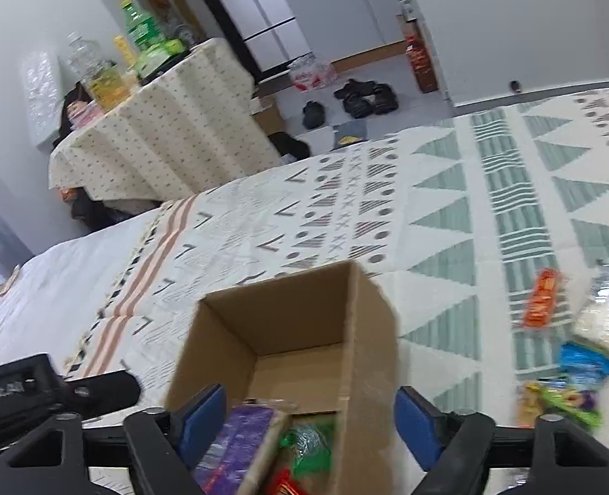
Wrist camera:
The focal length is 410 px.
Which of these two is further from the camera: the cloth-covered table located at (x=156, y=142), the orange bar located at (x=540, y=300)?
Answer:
the cloth-covered table
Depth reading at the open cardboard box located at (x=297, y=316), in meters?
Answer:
0.341 metres
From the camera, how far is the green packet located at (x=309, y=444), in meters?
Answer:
0.280 metres
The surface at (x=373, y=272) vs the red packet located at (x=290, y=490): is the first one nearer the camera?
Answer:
no
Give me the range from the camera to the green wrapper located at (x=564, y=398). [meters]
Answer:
0.218 metres
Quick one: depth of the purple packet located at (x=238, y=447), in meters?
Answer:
0.276 metres
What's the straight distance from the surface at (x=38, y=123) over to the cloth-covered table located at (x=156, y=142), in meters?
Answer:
1.057 metres
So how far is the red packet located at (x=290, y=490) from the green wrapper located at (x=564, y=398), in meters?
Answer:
0.205 metres
